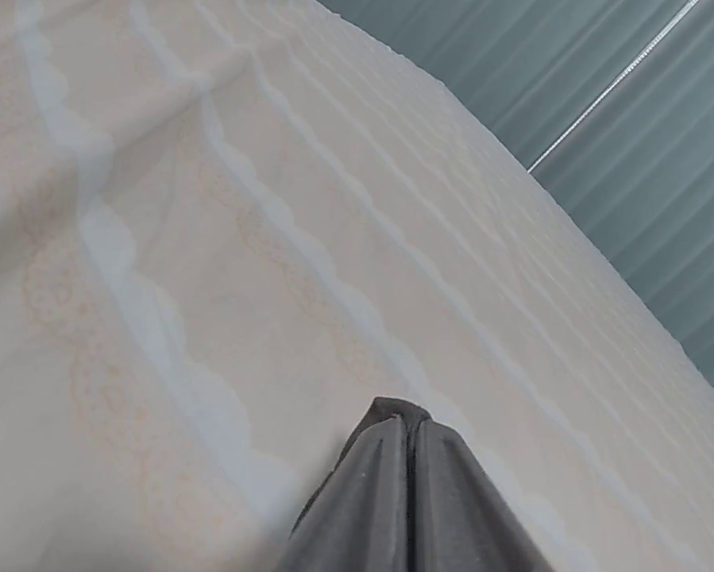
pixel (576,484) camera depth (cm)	17.6
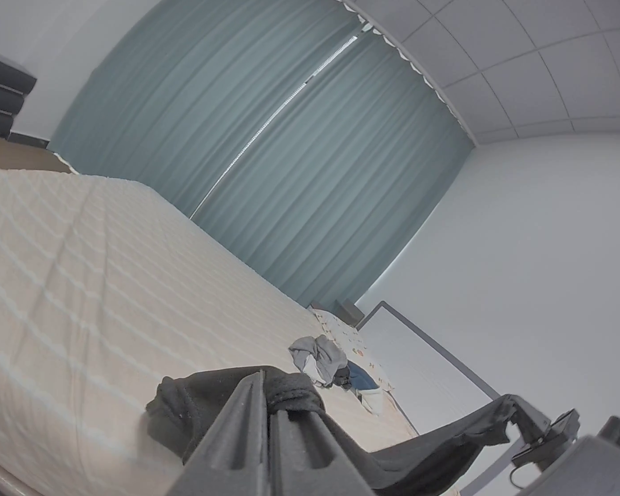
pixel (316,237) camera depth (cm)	201.0
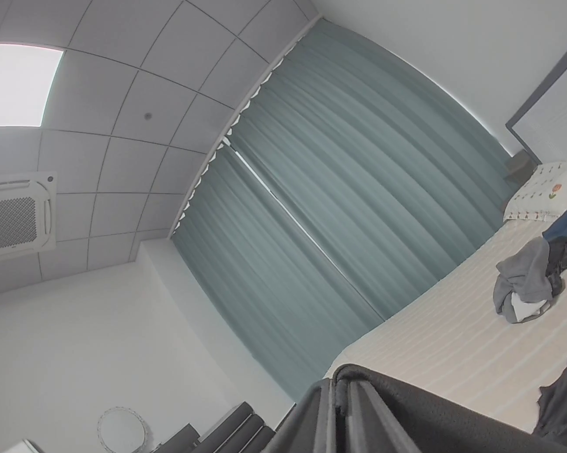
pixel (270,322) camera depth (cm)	236.9
